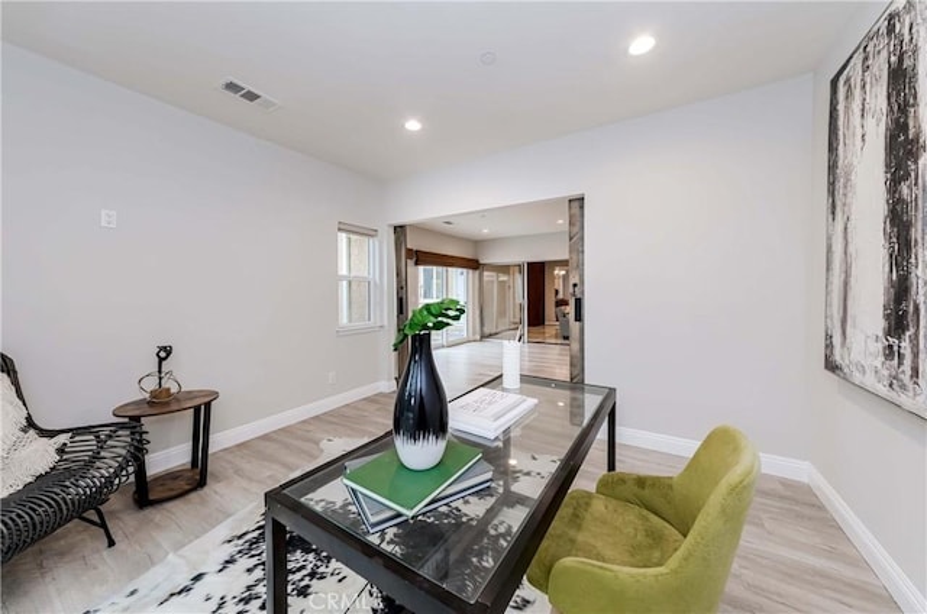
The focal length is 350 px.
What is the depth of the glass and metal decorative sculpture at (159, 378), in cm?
238.9
